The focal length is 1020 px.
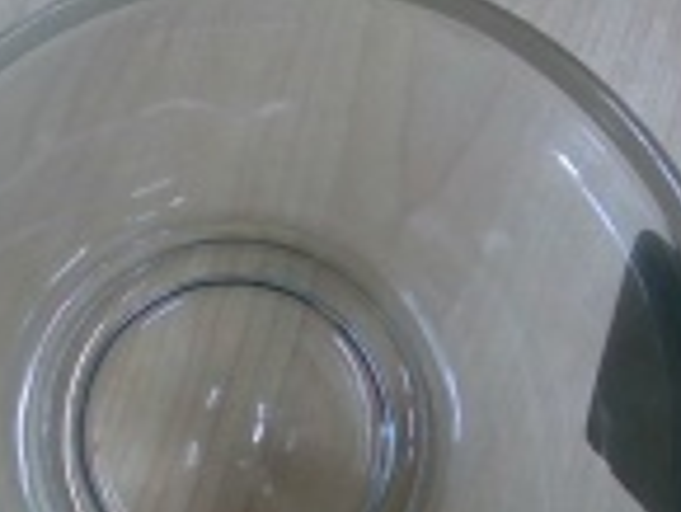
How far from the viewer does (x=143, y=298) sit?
6.15 inches

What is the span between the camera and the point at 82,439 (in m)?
0.152

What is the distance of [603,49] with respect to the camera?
0.586 feet

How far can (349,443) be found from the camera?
0.158 metres

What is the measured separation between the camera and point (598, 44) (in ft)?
0.586

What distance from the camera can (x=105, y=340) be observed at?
155 mm

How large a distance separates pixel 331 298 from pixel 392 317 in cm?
1.1

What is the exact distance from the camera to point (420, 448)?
6.08 inches

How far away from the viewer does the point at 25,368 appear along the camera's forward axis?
0.470 ft

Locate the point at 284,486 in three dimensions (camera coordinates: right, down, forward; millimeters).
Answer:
(-9, 35, 155)

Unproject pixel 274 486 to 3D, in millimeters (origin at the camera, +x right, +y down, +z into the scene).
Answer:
(-10, 35, 154)

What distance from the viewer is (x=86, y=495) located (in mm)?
149

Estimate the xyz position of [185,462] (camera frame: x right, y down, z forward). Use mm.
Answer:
(-24, 31, 154)
